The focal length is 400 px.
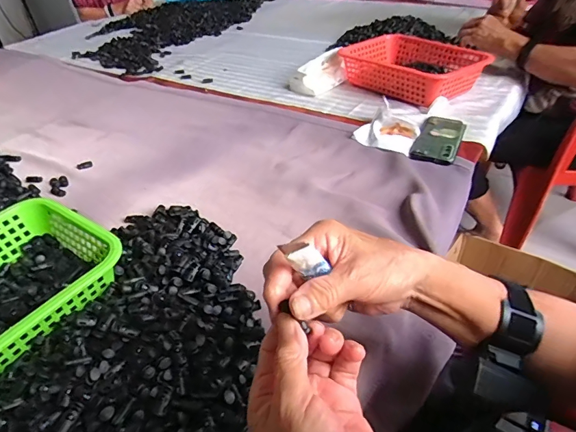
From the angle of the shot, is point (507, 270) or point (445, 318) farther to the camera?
point (507, 270)

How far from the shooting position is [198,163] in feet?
2.563

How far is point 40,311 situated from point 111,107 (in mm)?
736

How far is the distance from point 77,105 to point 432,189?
0.965 meters

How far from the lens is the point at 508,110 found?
92.6cm

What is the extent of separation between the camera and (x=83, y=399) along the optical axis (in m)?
0.360

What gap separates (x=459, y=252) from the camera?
3.639ft

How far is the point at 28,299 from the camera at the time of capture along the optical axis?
1.579 feet

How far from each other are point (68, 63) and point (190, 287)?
1393 mm

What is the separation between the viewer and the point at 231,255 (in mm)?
532

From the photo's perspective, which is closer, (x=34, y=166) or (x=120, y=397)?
(x=120, y=397)

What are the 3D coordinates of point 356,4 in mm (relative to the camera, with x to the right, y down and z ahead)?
(348, -1076, 2033)

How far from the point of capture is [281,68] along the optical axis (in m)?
1.194

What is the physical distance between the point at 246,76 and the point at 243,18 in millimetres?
785

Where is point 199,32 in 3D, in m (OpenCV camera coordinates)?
(-0.363, -0.754, 1.640)

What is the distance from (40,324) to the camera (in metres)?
0.427

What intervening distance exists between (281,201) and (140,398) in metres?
0.365

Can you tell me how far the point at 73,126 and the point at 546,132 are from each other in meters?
1.277

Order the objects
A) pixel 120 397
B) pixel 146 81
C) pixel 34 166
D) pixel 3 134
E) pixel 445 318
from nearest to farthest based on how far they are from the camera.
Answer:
1. pixel 445 318
2. pixel 120 397
3. pixel 34 166
4. pixel 3 134
5. pixel 146 81

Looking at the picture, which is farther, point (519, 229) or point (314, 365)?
point (519, 229)

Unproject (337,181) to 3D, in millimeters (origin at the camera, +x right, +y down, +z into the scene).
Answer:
(83, -58, 677)

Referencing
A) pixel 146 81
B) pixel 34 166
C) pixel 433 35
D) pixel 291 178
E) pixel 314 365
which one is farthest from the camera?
pixel 433 35

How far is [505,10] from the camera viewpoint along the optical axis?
1.127 metres
